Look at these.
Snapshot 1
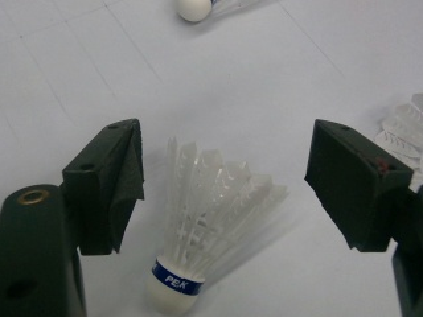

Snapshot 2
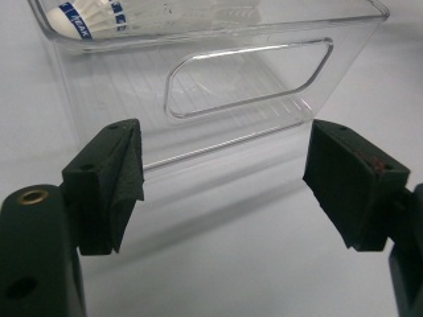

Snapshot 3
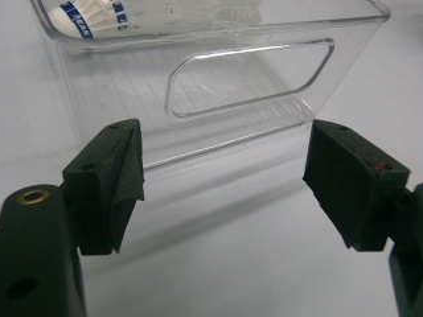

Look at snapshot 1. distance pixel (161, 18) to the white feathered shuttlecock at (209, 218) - 16 centimetres
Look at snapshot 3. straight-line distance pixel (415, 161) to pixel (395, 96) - 7 centimetres
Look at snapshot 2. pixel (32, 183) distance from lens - 14 centimetres
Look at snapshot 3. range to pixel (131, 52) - 9 centimetres
